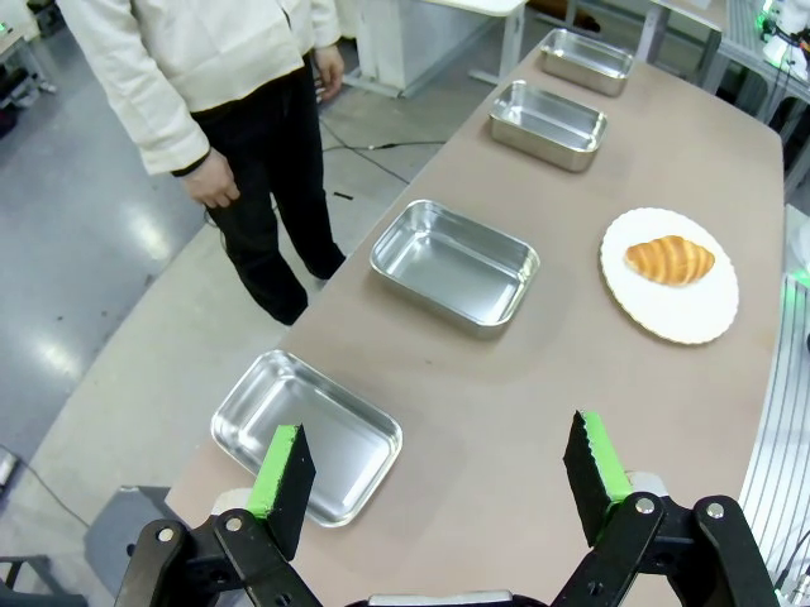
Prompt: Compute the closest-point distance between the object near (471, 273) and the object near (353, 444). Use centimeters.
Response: 13 centimeters

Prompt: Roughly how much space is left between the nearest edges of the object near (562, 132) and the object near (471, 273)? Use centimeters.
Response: 20 centimeters

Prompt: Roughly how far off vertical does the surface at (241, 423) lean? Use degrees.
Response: 29 deg

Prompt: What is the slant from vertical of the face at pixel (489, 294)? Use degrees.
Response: 90 deg

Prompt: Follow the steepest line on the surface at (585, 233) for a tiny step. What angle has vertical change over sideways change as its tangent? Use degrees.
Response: 0 deg

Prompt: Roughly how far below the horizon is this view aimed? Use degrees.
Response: 60 deg

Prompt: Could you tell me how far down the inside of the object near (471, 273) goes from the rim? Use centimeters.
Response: 5 centimeters

